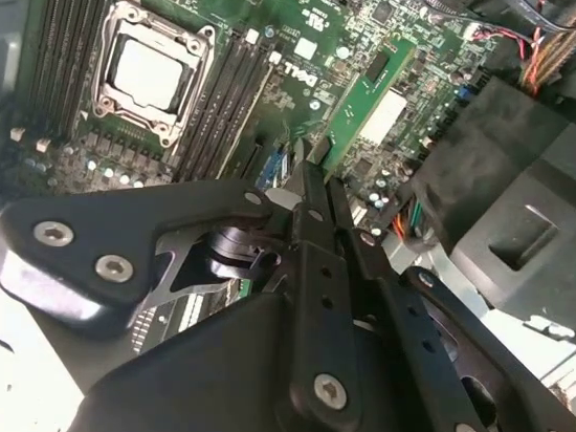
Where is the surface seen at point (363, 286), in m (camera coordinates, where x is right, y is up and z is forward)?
(0.020, -0.019, 0.110)

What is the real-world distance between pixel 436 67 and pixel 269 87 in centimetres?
12.4

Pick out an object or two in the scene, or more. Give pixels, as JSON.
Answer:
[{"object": "ram", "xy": [370, 107]}]

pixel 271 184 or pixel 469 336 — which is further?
pixel 271 184

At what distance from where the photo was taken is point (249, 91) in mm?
313

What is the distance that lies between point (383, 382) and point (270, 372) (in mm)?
24

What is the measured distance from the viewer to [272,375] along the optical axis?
0.072m

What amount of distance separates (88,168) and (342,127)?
0.863ft

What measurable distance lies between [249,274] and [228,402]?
0.170 ft

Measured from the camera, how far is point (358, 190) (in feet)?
1.177

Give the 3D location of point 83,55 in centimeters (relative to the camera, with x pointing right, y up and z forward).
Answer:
(-15.0, 11.8, 29.9)

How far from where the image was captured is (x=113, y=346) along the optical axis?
2.89 inches

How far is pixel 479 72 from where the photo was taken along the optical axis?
0.983ft

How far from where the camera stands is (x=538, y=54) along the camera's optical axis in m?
0.235

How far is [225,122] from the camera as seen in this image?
12.82 inches

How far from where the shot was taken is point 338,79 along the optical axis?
12.18 inches

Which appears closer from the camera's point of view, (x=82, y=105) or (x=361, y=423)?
(x=361, y=423)

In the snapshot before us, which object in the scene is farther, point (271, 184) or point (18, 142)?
point (18, 142)
